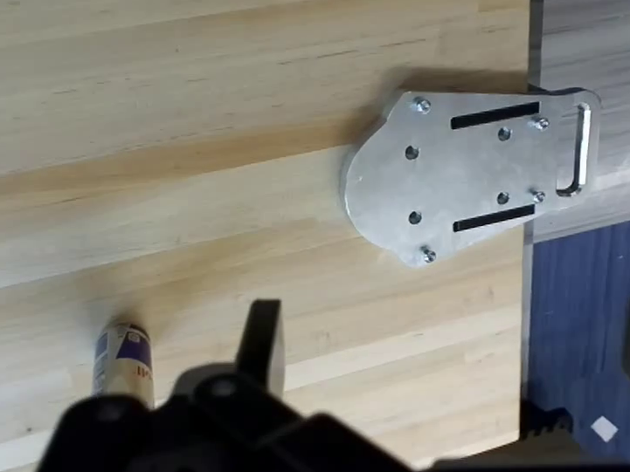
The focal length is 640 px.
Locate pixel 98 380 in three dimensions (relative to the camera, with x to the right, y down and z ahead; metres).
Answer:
(-0.188, 0.127, 0.559)

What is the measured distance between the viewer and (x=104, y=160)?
54.4 centimetres

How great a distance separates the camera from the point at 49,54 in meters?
0.500

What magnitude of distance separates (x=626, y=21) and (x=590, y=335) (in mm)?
873

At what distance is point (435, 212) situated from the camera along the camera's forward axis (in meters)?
0.644

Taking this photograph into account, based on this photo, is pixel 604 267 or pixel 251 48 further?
pixel 604 267

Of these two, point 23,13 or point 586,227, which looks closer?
point 23,13

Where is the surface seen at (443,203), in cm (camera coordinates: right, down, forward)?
(12.9, -3.2, 64.2)

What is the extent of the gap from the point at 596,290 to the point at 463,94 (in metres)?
1.366

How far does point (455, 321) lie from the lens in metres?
0.718

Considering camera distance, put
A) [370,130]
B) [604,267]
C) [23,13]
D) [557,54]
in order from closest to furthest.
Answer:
1. [23,13]
2. [370,130]
3. [557,54]
4. [604,267]

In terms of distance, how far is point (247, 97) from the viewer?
1.813 feet

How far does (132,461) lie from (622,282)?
1.903 metres

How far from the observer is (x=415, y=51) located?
0.579 meters

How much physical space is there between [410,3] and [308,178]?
177mm

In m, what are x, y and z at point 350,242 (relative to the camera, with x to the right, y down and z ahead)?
(0.036, 0.007, 0.644)

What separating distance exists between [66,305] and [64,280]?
0.026 meters

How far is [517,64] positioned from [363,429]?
0.437 metres

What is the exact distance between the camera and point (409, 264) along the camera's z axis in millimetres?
659

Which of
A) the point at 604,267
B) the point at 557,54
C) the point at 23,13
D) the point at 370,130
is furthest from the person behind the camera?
the point at 604,267

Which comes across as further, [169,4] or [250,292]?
[250,292]

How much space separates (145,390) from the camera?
0.547 meters

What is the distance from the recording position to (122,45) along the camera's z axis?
0.511 metres
